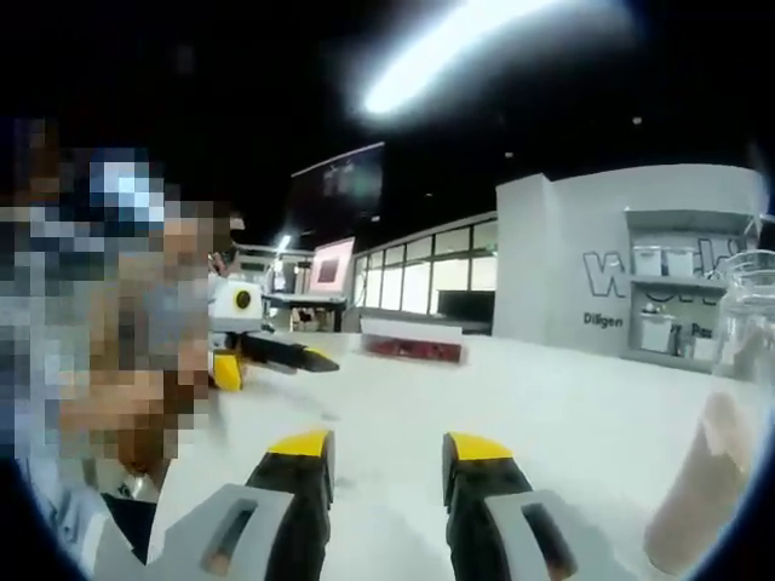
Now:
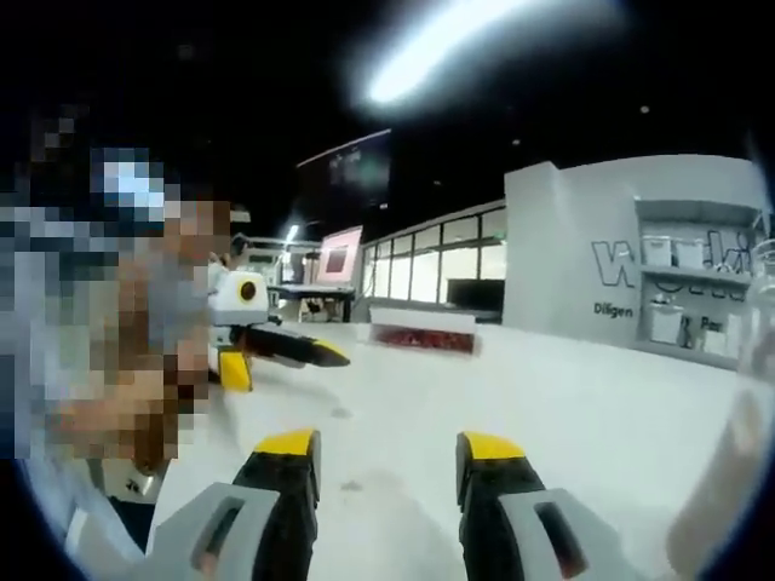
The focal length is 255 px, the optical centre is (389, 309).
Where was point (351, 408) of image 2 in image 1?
[341, 413]
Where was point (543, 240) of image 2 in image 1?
[533, 251]
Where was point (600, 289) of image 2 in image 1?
[590, 300]
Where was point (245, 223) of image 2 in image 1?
[239, 230]
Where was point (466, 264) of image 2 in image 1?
[457, 275]
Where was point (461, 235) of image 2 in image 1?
[453, 246]
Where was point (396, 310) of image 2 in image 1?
[387, 320]
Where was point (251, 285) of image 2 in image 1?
[246, 294]
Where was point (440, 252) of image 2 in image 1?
[431, 263]
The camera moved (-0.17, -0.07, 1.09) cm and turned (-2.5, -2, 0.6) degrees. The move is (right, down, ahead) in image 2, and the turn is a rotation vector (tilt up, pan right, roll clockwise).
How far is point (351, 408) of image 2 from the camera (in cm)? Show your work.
Match in image 1: (341, 413)
Lens distortion: too large to triangulate
Depth ≈ 25.3 cm
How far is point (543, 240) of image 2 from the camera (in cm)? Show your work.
Match in image 1: (533, 251)
Lens distortion: too large to triangulate
Depth ≈ 226.3 cm
